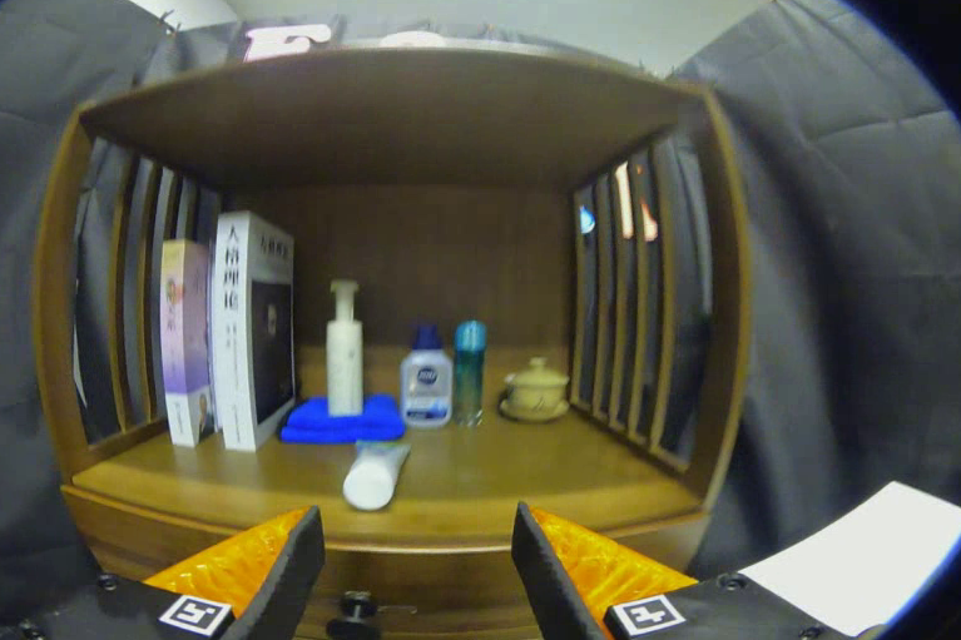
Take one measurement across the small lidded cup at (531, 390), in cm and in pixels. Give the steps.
Actual span: about 8.1 cm
Edge pixels: (504, 390), (566, 390)
Apparent span = 566 - 504 = 62 px
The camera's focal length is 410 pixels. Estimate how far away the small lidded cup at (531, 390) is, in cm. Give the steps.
Distance = focal length * actual span / apparent span = 410 * 8.1 / 62 = 53.6 cm
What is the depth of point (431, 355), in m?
0.478
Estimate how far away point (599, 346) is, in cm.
49.2
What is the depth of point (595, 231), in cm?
49.1
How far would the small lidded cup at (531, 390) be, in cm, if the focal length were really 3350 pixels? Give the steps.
Distance = focal length * actual span / apparent span = 3350 * 8.1 / 62 = 437.7 cm
